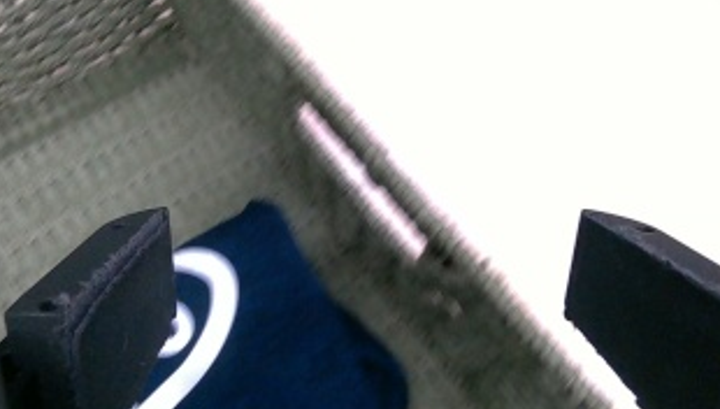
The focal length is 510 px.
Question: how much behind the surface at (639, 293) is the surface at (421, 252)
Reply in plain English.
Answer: 4.1 inches farther.

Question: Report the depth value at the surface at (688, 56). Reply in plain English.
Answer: It's roughly 13.9 inches from the lens.

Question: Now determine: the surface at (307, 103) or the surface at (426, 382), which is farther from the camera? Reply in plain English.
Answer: It would be the surface at (426, 382).

